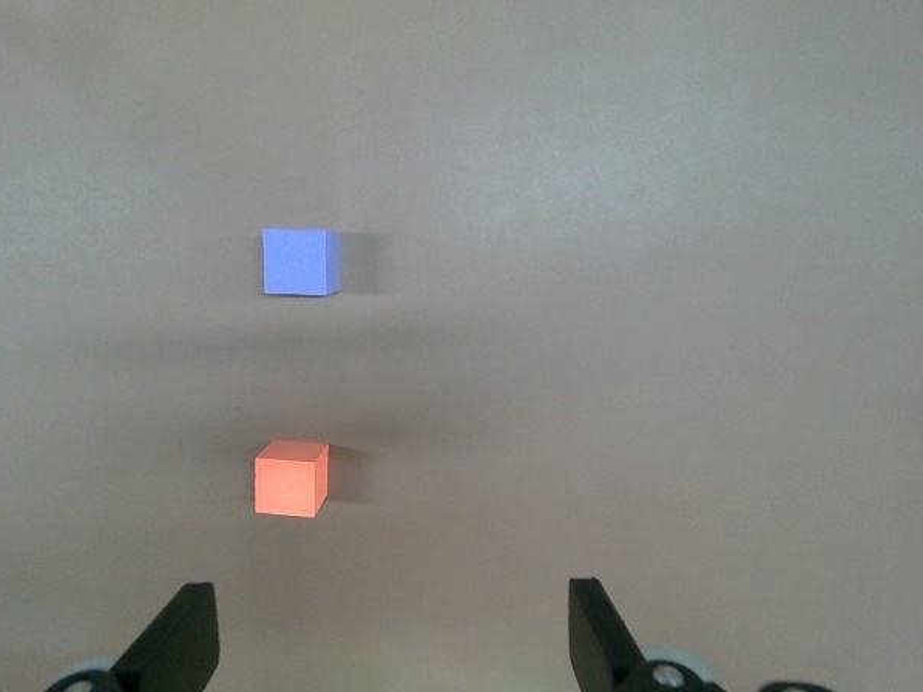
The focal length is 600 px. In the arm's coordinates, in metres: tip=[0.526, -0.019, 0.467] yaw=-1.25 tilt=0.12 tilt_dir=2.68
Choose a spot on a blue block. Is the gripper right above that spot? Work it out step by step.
Blue block: pixel (300, 255)
Spot straight below the gripper: (456, 339)
Offset right in the picture ≈ -0.142 m
Offset up in the picture ≈ 0.088 m
Picture right, in the arm's axes = (cos(yaw), sin(yaw)) = (cos(-1.25), sin(-1.25)) = (0.315, -0.949)
Picture up, in the arm's axes = (-sin(yaw), cos(yaw)) = (0.949, 0.315)
Move = offset right × picture right + offset up × picture up = -0.142 × (0.315, -0.949) + 0.088 × (0.949, 0.315) = (0.039, 0.162) m
Goal = tip + move = (0.526, -0.019) + (0.039, 0.162) = (0.565, 0.143) m
Distance to move = √(0.039² + 0.162²) = 0.167 m
Lined up (within 0.02 m)? 0.167 ≥ 0.02, so no
